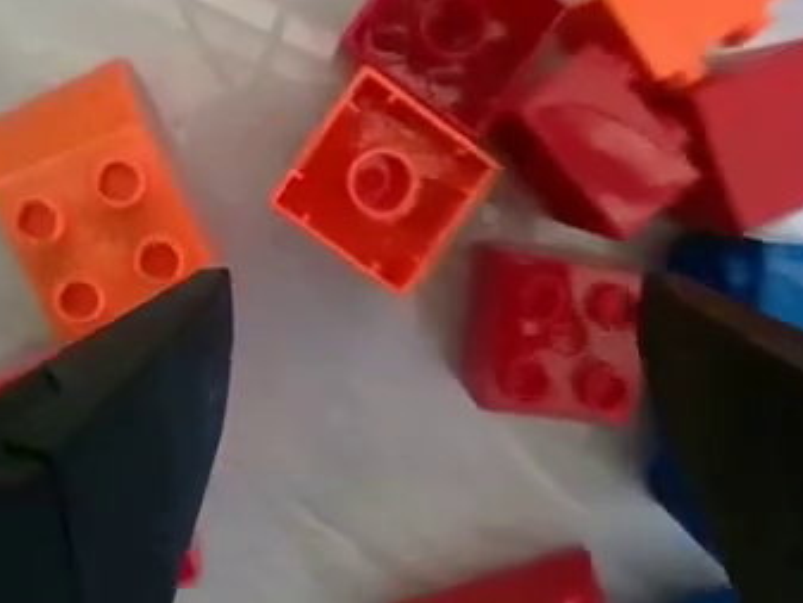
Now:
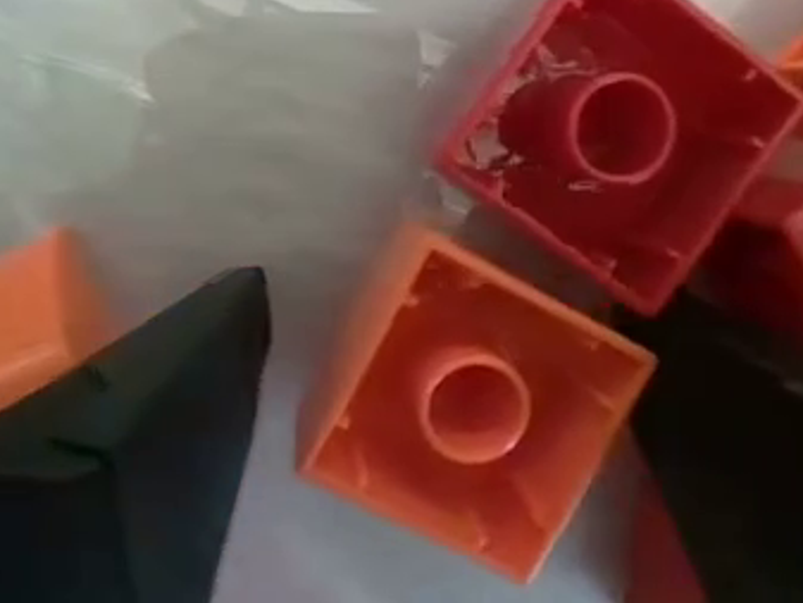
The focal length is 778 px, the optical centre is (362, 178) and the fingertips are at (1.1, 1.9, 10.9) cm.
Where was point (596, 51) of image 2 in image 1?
out of view
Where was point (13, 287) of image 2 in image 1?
[103, 89]
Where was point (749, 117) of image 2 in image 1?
[528, 24]
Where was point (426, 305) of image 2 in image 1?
[359, 114]
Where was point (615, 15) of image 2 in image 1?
out of view
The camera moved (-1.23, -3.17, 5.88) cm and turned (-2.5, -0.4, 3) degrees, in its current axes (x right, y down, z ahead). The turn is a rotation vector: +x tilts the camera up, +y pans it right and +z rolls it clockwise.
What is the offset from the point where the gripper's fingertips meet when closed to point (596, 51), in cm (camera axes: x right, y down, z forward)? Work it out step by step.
In image 1: out of view, so can't triangulate
Estimated depth ≈ 9.1 cm
Right of the camera = (x - centre x) · depth / focal length = (596 - 362) · 9.1 / 778 = 2.7 cm
Down from the camera = (y - centre y) · depth / focal length = (51 - 178) · 9.1 / 778 = -1.5 cm
Offset = (right, down, depth) - fingertips = (2.7, -1.5, 9.1) - (1.1, 1.9, 10.9) = (1.6, -3.4, -1.8) cm
Between the fingers? no
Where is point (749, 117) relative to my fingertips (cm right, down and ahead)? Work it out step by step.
In image 1: (528, 24)
Lens distortion: small
With the camera's turn undone = (528, 24) rotated by (2.5, 0.4, -3) degrees = (526, -21)
Shift in x = 526 - 749 = -223 px
Pixels from centre = 526 - 362 = 164 px
Depth = (focal length · move right - pixels from centre · move ahead) / shift = (778 · (-1.23) - 164 · 5.88) / (-223) = (-956.94 - 964.32) / (-223) = -1921.26 / (-223) = 8.6 cm
Right of the camera = (x - centre x) · depth / focal length = (749 - 362) · 8.6 / 778 = 4.3 cm
Down from the camera = (y - centre y) · depth / focal length = (117 - 178) · 8.6 / 778 = -0.7 cm
Offset = (right, down, depth) - fingertips = (4.3, -0.7, 8.6) - (1.1, 1.9, 10.9) = (3.2, -2.6, -2.3) cm
Between the fingers? no
